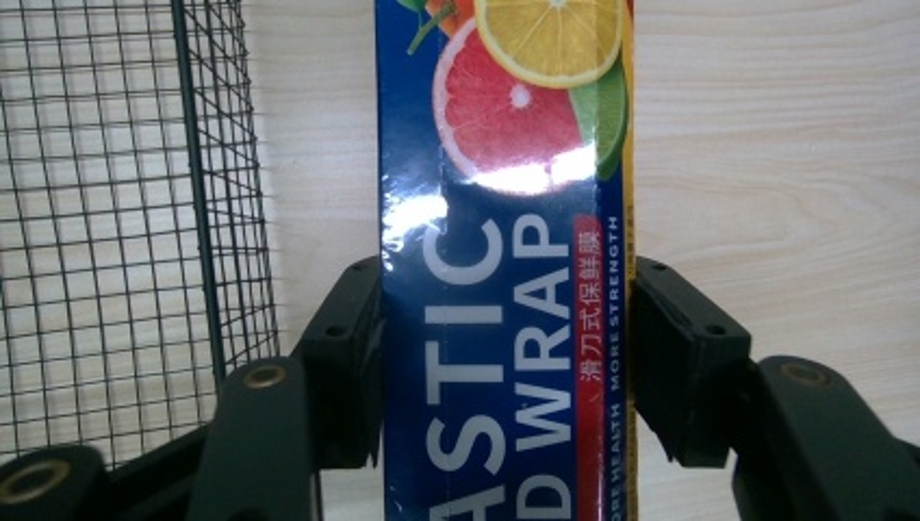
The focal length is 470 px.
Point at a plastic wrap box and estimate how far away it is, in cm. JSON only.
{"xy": [504, 283], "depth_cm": 7.2}
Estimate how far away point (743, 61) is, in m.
0.250
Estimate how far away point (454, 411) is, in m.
0.072
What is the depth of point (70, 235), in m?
0.213
